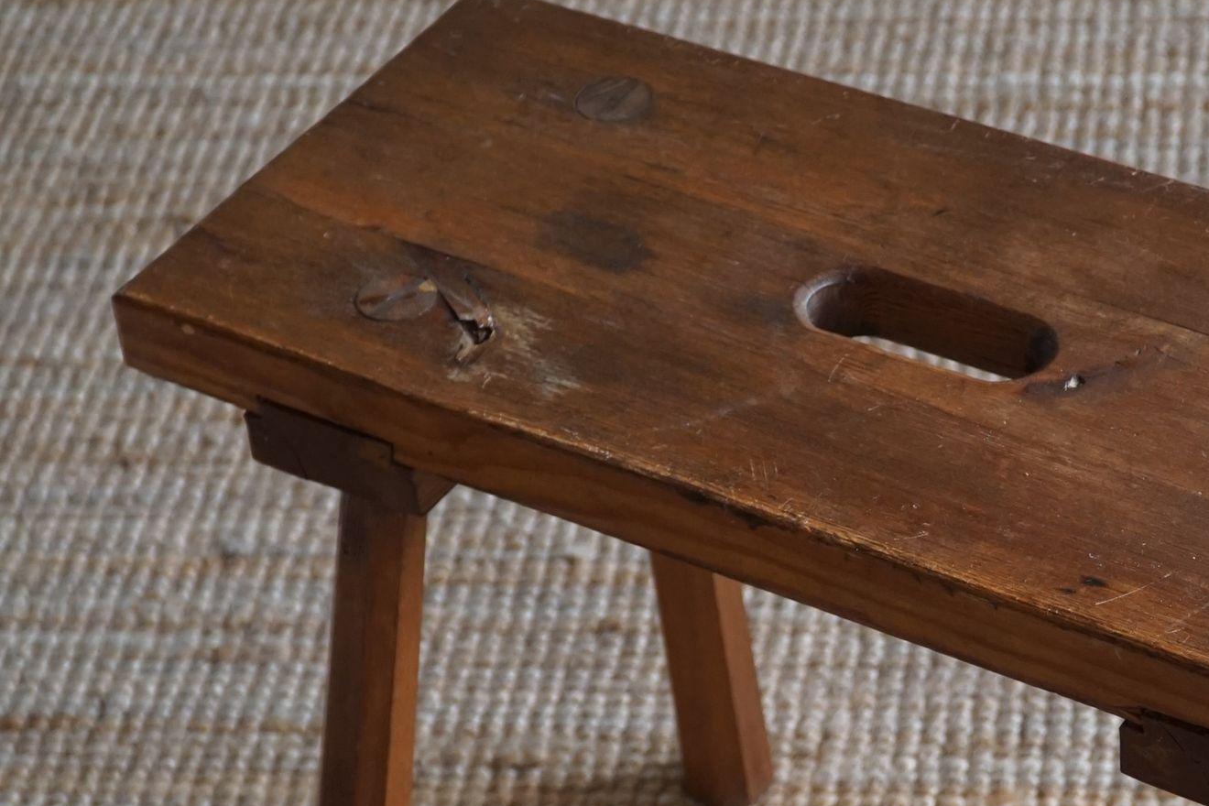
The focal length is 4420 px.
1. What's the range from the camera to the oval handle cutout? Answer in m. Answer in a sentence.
Along the camera's viewing axis, the oval handle cutout is 1.42 m out.
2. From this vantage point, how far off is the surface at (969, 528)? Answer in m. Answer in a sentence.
The distance between the lens and the surface at (969, 528) is 1.30 m.
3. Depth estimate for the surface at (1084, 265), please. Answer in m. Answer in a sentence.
Relative to the camera, the surface at (1084, 265) sits at a depth of 1.41 m.
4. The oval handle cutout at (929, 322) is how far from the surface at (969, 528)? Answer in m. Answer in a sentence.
distance from the surface at (969, 528) to the oval handle cutout at (929, 322) is roughly 0.13 m
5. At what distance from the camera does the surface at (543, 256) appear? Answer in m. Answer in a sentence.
The camera sees the surface at (543, 256) at a depth of 1.43 m.
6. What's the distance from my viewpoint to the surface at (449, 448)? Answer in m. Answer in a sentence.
Relative to the camera, the surface at (449, 448) sits at a depth of 1.37 m.
